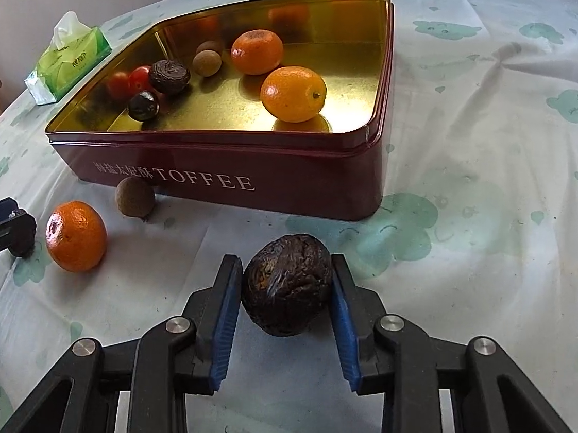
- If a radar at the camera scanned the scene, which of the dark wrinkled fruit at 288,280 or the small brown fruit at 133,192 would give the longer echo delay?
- The small brown fruit.
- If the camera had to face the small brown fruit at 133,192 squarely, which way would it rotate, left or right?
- Left.
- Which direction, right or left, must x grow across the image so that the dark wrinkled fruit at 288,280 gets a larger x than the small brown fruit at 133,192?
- Right.
